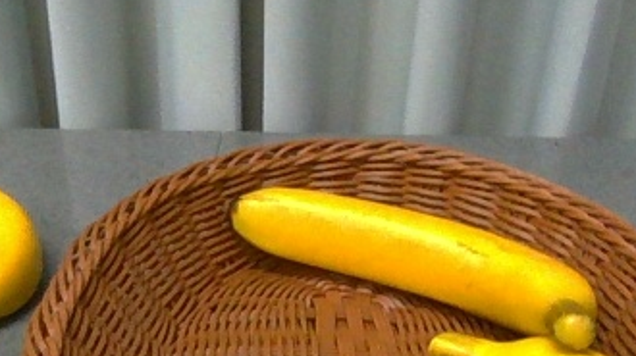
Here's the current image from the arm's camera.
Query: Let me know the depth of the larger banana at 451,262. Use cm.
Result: 35.9 cm
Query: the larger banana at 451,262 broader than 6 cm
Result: No
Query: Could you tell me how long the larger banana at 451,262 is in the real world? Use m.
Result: 0.175 m
